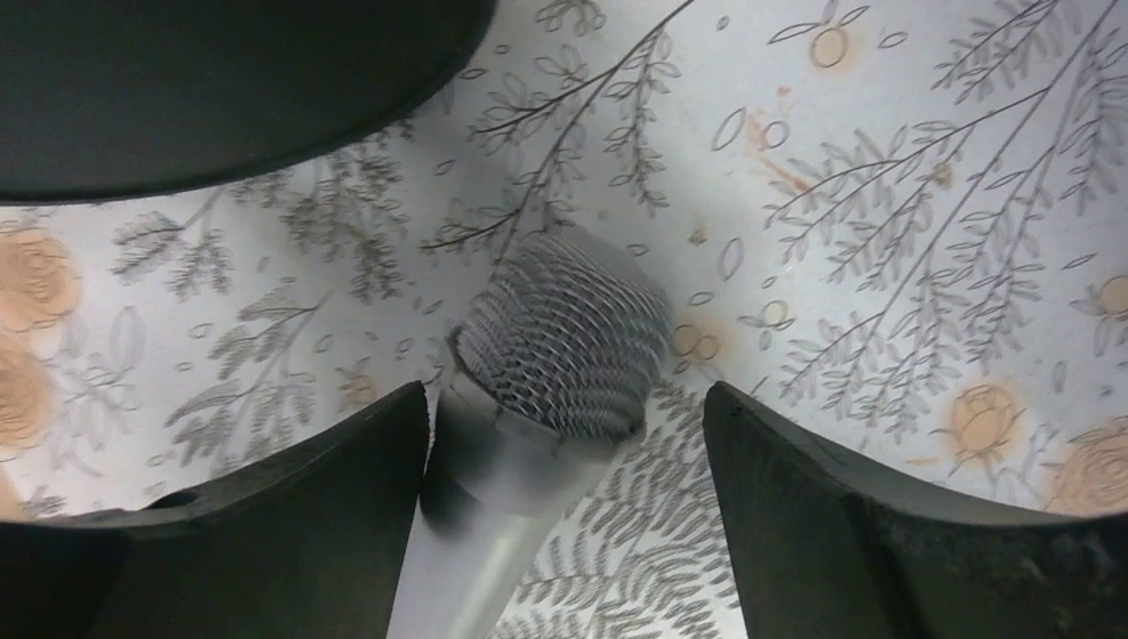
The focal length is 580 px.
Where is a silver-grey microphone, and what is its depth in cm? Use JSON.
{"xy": [558, 342], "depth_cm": 12.8}
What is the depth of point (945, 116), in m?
0.136
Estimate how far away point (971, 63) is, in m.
0.133
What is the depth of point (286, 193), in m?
0.152
